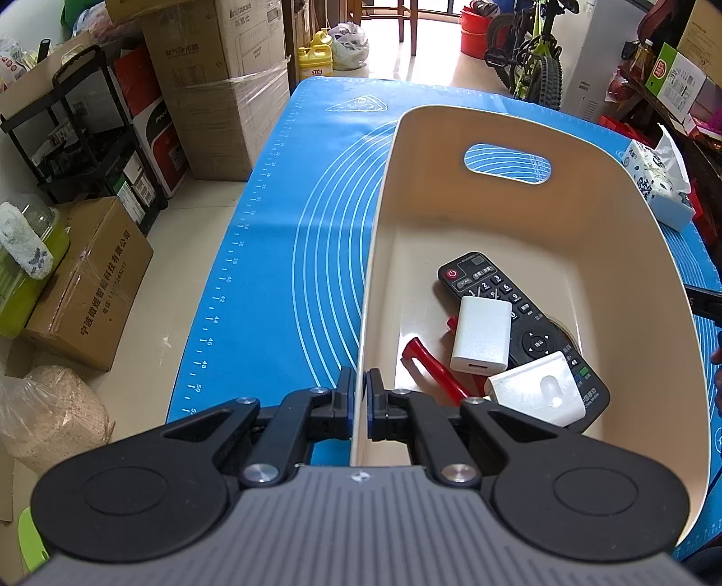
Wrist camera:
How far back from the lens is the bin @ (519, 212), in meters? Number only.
0.283
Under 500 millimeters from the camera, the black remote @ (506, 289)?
yes
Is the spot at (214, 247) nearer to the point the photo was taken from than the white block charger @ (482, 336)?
no
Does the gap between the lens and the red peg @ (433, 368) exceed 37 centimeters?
no
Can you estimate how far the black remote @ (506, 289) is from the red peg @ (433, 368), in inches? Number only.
3.4
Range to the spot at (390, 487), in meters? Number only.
0.052
